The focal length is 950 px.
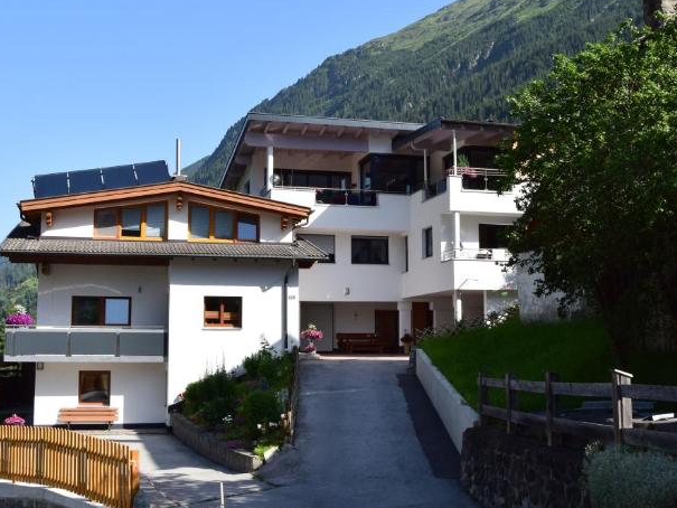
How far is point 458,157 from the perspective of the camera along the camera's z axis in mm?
38134

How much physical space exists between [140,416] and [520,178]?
1613cm

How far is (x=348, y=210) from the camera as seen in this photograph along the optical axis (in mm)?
38365

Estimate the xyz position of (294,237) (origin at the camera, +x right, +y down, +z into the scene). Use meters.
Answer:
(-1.49, -0.56, 32.63)

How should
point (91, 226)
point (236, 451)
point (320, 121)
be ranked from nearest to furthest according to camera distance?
point (236, 451) → point (91, 226) → point (320, 121)

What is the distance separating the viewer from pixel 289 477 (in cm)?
1930

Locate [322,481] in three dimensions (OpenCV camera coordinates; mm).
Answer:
(-302, 4423, 18755)

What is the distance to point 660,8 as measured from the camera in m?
22.3

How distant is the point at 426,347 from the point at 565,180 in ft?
47.3

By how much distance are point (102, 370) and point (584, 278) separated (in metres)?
17.2

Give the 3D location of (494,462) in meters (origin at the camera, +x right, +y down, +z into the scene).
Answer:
(2.58, 3.45, 15.89)

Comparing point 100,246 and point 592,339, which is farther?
point 100,246

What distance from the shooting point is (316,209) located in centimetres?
3798

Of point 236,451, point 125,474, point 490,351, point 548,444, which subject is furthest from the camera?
point 490,351

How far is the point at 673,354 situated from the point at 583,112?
5435mm

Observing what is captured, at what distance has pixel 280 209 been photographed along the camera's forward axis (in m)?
31.6

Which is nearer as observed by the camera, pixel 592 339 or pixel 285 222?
pixel 592 339

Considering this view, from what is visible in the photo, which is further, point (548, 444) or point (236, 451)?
point (236, 451)

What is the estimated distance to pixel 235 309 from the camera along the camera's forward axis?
2998cm

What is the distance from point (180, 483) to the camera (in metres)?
19.6

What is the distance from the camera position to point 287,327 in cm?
3027

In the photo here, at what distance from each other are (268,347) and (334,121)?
41.1 ft

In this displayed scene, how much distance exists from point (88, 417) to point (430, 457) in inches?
501
